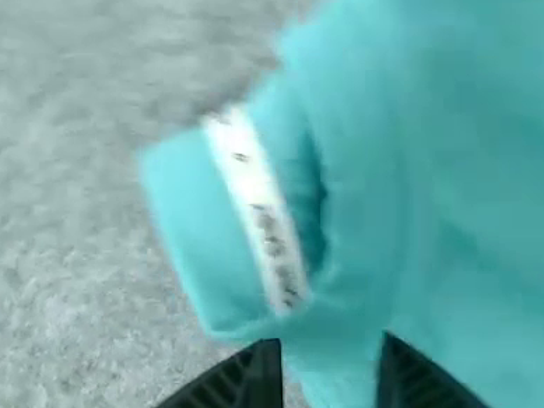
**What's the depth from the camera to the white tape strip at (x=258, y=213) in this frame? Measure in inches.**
5.8 in.

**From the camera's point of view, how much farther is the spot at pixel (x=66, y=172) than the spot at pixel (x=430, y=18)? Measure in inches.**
2.2 in.

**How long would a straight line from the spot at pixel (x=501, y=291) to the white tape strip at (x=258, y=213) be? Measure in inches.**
2.3 in.

